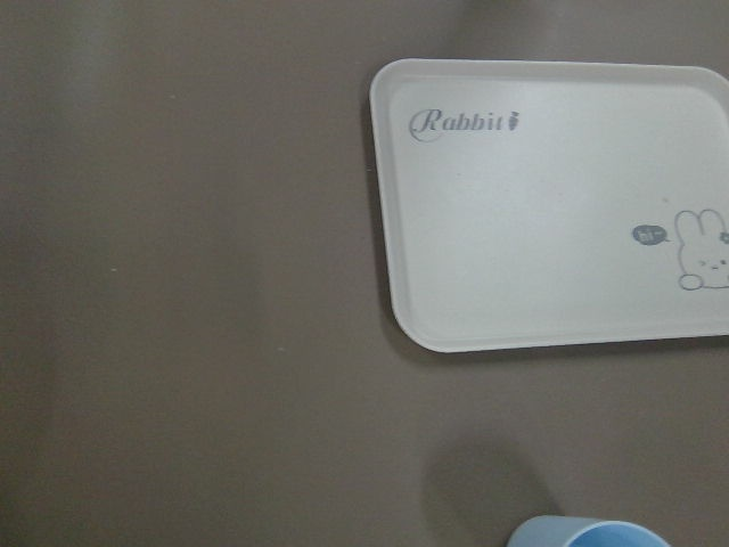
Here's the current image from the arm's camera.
Operator: Roughly how far is point (284, 185) from point (460, 443) in the actual scene in centimeters? Digits only.
Robot: 21.1
Operator: please estimate depth for point (460, 443)
(Unit: centimeters) Digits only.
Robot: 34.0
Operator: how far away is point (59, 203) from the camera in this shot
(Unit: centimeters) Digits only.
Robot: 35.0
